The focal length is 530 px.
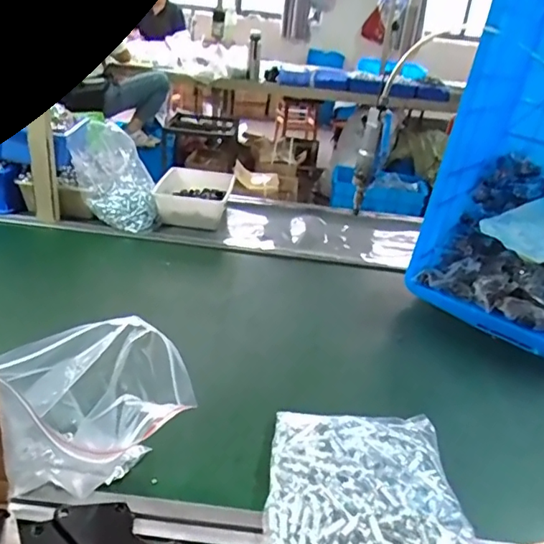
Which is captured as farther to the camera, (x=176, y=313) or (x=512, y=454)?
(x=176, y=313)

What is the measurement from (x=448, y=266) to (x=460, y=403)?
0.246 meters

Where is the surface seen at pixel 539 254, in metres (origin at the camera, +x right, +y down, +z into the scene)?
(0.451, -0.030, 0.895)

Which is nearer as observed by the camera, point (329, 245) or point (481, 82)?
point (481, 82)

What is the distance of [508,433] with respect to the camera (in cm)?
75.0

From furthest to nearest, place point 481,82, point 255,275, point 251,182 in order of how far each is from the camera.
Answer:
1. point 251,182
2. point 255,275
3. point 481,82

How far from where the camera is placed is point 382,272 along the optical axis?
105.5 cm

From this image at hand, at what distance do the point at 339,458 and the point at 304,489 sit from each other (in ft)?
0.178

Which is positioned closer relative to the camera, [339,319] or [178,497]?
[178,497]

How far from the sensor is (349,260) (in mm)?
1107

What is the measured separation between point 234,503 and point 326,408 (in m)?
0.242

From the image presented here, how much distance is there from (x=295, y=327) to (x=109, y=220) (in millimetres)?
493

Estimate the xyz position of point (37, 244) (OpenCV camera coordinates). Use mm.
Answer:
(-467, -55, 1057)

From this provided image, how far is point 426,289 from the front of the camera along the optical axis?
3.080ft

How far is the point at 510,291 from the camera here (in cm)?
89.1

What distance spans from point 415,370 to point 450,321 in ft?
0.519

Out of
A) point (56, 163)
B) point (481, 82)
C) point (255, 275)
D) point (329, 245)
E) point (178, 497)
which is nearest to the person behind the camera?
point (178, 497)

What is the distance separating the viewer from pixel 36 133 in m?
1.024

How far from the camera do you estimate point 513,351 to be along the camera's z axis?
86.9 cm

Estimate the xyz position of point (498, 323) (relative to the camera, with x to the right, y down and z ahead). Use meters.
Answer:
(0.374, 0.085, 0.877)

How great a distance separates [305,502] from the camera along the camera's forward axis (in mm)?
524

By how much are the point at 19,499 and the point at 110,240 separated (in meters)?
0.647

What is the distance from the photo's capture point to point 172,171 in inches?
51.49
